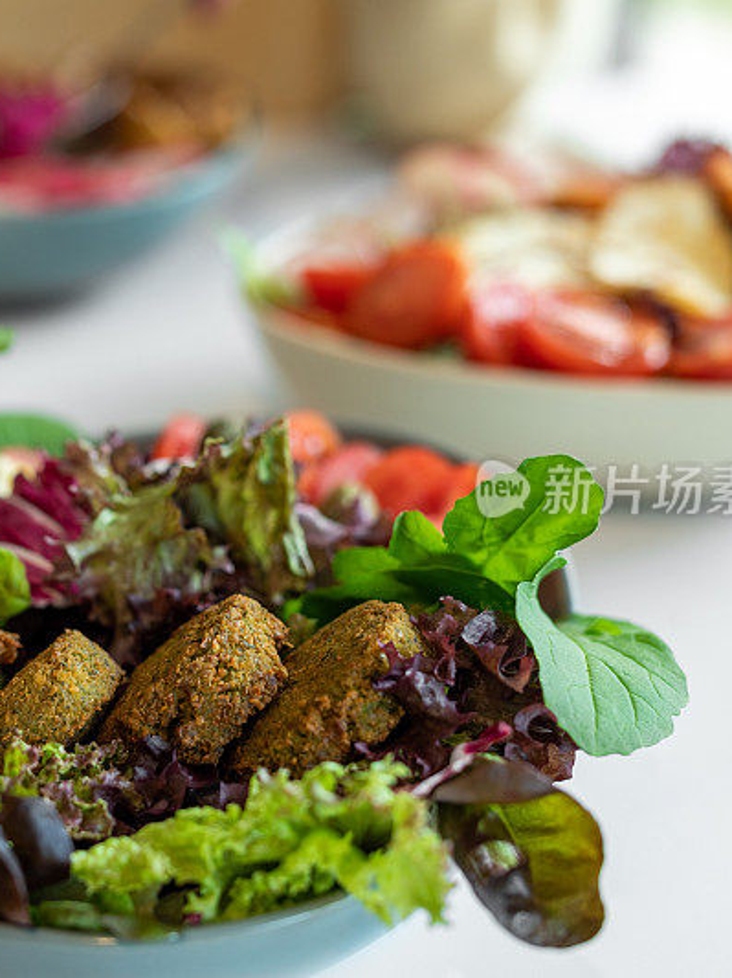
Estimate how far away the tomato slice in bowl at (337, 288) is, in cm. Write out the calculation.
Edge pixels: (300, 275), (372, 275)
True size ≈ 1.9 cm
Size in pixels = 372 - 300 = 72 px
Focal length ≈ 2340 px
Distance = focal length × true size / size in pixels = 2340 × 1.9 / 72 = 61.8 cm
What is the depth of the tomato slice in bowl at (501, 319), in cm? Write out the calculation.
Edge pixels: (503, 282), (488, 365)
True size ≈ 2.1 cm
Size in pixels = √((503 - 488)² + (365 - 282)²) = 84 px
Distance = focal length × true size / size in pixels = 2340 × 2.1 / 84 = 58.5 cm
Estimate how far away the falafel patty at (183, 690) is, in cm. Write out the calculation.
Edge pixels: (257, 601), (129, 742)
True size ≈ 3.3 cm
Size in pixels = √((257 - 129)² + (742 - 601)²) = 190 px
Distance = focal length × true size / size in pixels = 2340 × 3.3 / 190 = 40.6 cm
